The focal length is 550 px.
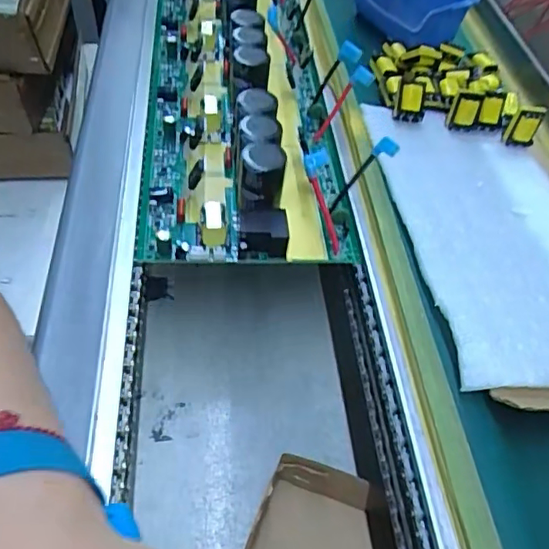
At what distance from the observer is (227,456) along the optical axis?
38.1 cm

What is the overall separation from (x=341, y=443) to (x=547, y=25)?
0.514 meters

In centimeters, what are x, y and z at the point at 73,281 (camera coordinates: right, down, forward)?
(-11.5, 0.4, 31.3)

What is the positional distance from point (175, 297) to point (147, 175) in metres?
0.113

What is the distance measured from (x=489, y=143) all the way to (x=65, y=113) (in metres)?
0.535

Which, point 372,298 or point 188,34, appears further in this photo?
point 188,34

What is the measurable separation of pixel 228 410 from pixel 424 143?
0.258 m

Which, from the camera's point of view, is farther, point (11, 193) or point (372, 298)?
point (11, 193)

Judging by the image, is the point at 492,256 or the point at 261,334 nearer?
the point at 492,256

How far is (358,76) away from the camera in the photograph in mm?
435

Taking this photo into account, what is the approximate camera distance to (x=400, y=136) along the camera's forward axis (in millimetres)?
434

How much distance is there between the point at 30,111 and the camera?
2.090 feet

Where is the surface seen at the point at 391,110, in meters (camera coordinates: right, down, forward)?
(0.098, -0.137, 0.456)

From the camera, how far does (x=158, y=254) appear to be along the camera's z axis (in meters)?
0.358

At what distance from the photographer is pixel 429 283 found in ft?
1.092

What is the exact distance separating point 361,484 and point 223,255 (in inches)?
6.69

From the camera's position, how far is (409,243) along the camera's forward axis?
14.18 inches

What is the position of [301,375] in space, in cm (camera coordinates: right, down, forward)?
(2.1, 8.1, 43.4)

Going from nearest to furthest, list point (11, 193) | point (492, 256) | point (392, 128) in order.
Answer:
1. point (492, 256)
2. point (392, 128)
3. point (11, 193)

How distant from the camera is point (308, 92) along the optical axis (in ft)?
1.680

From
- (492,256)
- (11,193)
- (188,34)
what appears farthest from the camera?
(11,193)

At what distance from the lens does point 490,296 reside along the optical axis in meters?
0.322

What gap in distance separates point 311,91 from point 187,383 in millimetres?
292
